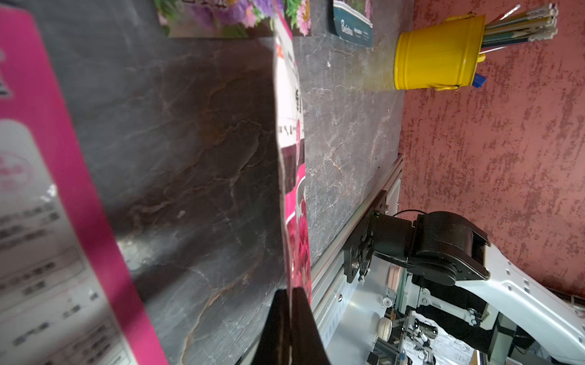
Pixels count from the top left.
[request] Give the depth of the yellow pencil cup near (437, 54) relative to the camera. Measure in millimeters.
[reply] Roughly 335 mm
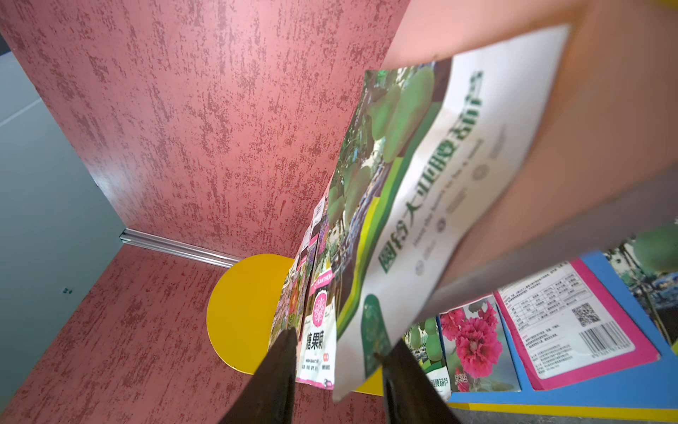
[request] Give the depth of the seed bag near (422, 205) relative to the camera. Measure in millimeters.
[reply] Roughly 80 mm
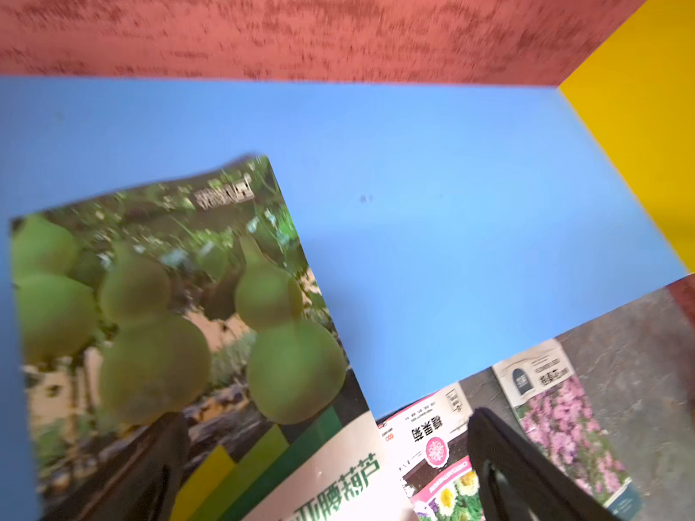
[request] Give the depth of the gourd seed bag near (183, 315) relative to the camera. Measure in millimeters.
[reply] Roughly 118 mm
